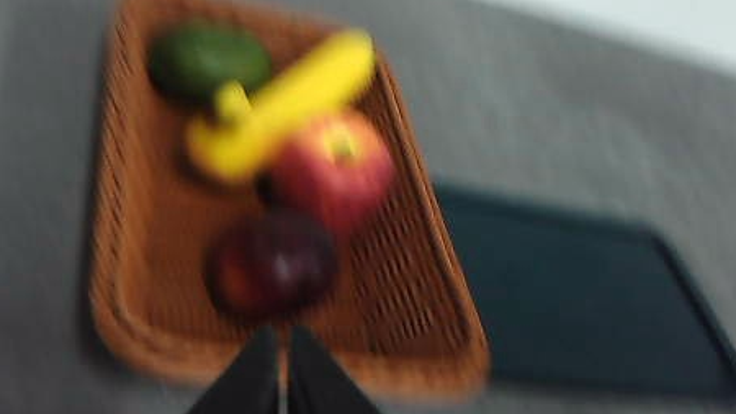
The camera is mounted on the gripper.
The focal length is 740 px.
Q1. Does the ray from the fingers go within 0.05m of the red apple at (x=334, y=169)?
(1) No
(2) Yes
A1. (1)

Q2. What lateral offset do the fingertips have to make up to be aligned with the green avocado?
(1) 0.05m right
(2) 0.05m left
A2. (2)

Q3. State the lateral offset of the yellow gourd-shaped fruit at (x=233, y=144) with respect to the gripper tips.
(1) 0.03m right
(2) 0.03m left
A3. (2)

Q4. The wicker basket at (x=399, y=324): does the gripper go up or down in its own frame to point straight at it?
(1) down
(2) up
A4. (1)

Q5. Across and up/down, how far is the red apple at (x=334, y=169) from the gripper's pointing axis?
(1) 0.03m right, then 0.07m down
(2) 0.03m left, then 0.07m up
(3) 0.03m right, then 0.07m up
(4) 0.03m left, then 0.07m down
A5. (1)

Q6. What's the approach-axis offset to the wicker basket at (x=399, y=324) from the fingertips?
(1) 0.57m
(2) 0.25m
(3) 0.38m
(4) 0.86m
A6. (2)

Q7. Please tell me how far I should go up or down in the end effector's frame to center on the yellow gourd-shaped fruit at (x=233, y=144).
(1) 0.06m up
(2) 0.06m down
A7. (2)

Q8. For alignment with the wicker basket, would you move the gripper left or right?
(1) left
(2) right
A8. (2)

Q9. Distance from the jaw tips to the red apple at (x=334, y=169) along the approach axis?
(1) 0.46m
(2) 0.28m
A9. (2)

